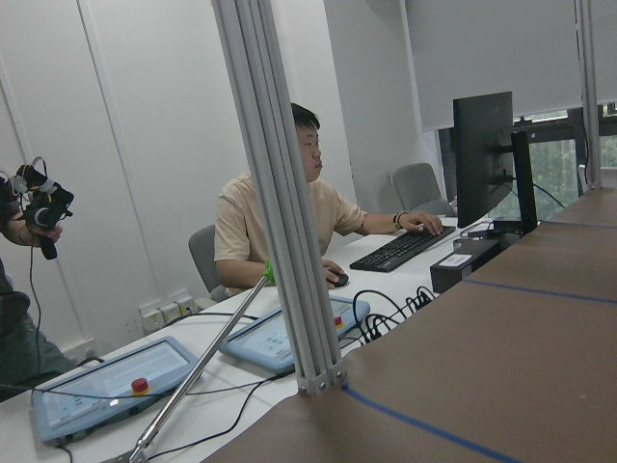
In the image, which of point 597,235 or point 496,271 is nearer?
point 496,271

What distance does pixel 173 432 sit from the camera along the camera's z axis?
0.72 metres

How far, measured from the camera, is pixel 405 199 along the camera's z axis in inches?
101.89

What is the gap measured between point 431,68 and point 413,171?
2.197 feet

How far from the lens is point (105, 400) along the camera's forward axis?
811 millimetres

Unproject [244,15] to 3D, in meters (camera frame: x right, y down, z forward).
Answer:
(-0.068, -0.231, 0.474)

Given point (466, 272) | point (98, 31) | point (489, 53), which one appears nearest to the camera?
point (466, 272)

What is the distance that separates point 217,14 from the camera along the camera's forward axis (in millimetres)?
468

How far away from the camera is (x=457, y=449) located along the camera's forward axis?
0.47 metres

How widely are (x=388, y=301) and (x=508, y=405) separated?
599 mm

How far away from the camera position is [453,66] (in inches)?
106.22

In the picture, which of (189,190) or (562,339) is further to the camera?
(189,190)

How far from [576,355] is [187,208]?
2.01 meters

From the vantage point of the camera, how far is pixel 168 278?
7.422 feet

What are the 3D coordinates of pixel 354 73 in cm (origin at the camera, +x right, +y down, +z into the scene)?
(24.8, -86.3, 242.0)

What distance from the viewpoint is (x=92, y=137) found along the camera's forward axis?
6.569 feet

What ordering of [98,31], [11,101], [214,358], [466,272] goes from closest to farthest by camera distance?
[214,358] < [466,272] < [11,101] < [98,31]

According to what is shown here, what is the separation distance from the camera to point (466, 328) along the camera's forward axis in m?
0.73

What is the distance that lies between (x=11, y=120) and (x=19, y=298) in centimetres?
100.7

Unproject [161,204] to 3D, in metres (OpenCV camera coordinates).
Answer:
(-0.732, -0.142, 2.229)

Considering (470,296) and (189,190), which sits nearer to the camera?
(470,296)

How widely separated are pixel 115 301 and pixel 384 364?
1.75 metres

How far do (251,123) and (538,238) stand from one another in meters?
0.91
